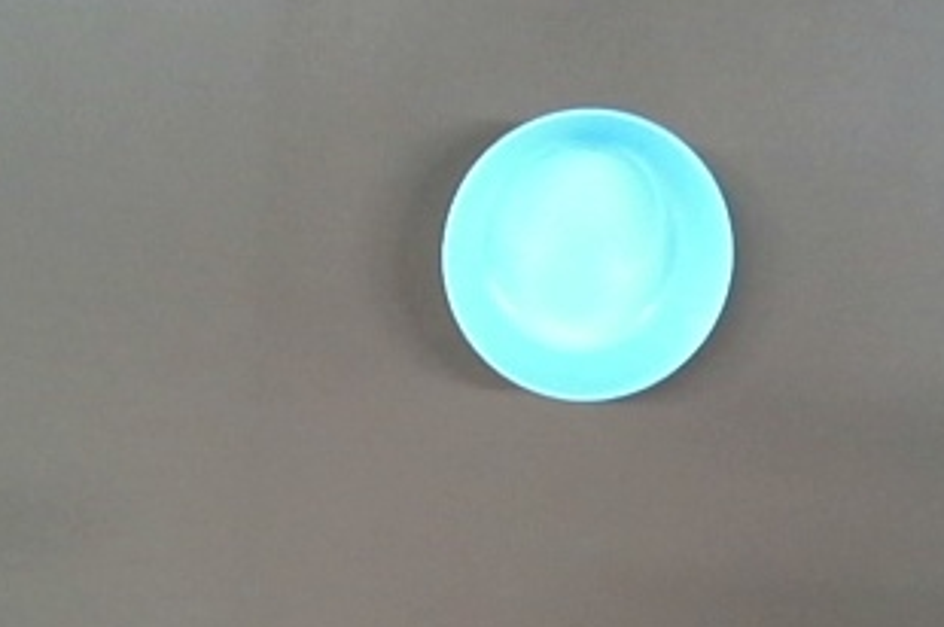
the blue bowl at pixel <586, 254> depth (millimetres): 520
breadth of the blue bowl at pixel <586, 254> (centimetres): 12
